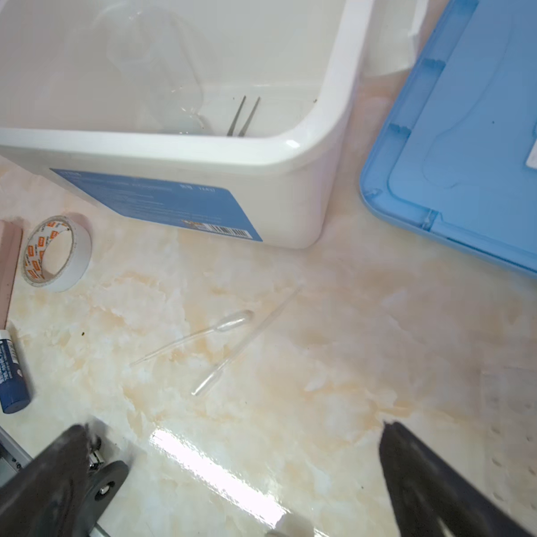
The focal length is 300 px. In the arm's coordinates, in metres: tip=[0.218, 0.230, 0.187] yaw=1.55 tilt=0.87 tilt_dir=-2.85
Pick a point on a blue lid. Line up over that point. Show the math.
Blue lid: pixel (514, 164)
Spot straight below the gripper: (303, 405)
Error right in the picture ~ 0.187 m
Error up in the picture ~ 0.174 m
Picture right, in the arm's axes = (cos(yaw), sin(yaw)) = (cos(1.55), sin(1.55)) = (0.021, 1.000)
Picture up, in the arm's axes = (-sin(yaw), cos(yaw)) = (-1.000, 0.021)
Move = error right * picture right + error up * picture up = 0.187 * (0.021, 1.000) + 0.174 * (-1.000, 0.021) = (-0.170, 0.191) m
New position = tip + move = (0.218, 0.230) + (-0.170, 0.191) = (0.048, 0.421) m
Length of the move = sqrt((-0.170)**2 + 0.191**2) = 0.256 m
Lined up before moving (within 0.02 m)? 0.256 >= 0.02, so no
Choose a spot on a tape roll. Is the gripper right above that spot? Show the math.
Tape roll: pixel (58, 224)
Spot straight below the gripper: (303, 405)
Error right in the picture ~ -0.300 m
Error up in the picture ~ 0.205 m
Picture right, in the arm's axes = (cos(yaw), sin(yaw)) = (cos(1.55), sin(1.55)) = (0.021, 1.000)
Picture up, in the arm's axes = (-sin(yaw), cos(yaw)) = (-1.000, 0.021)
Move = error right * picture right + error up * picture up = -0.300 * (0.021, 1.000) + 0.205 * (-1.000, 0.021) = (-0.211, -0.296) m
New position = tip + move = (0.218, 0.230) + (-0.211, -0.296) = (0.007, -0.066) m
Length of the move = sqrt((-0.211)**2 + (-0.296)**2) = 0.364 m
Lined up (within 0.02 m)? 0.364 >= 0.02, so no
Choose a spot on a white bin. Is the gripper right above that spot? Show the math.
White bin: pixel (40, 99)
Spot straight below the gripper: (303, 405)
Error right in the picture ~ -0.225 m
Error up in the picture ~ 0.273 m
Picture right, in the arm's axes = (cos(yaw), sin(yaw)) = (cos(1.55), sin(1.55)) = (0.021, 1.000)
Picture up, in the arm's axes = (-sin(yaw), cos(yaw)) = (-1.000, 0.021)
Move = error right * picture right + error up * picture up = -0.225 * (0.021, 1.000) + 0.273 * (-1.000, 0.021) = (-0.278, -0.219) m
New position = tip + move = (0.218, 0.230) + (-0.278, -0.219) = (-0.060, 0.011) m
Length of the move = sqrt((-0.278)**2 + (-0.219)**2) = 0.354 m
Lined up (within 0.02 m)? 0.354 >= 0.02, so no
